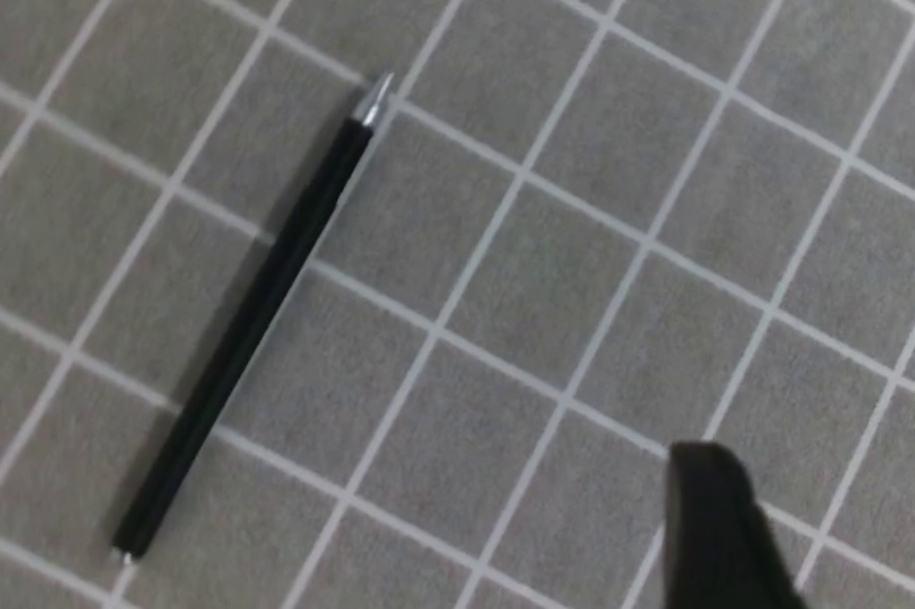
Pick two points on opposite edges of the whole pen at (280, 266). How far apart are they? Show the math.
True size: about 14.4 cm
Edge pixels: (120, 558), (387, 74)
Apparent size = sqrt((387 - 120)^2 + (558 - 74)^2) = 553 px
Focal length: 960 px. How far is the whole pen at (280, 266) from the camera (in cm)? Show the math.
Depth = focal length * true size / apparent size = 960 * 14.4 / 553 = 25.0 cm
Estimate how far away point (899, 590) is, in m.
0.260
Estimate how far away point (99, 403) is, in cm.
25.1
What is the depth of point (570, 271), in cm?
26.5
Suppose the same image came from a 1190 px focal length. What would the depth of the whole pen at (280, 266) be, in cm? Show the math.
Depth = focal length * true size / apparent size = 1190 * 14.4 / 553 = 31.0 cm
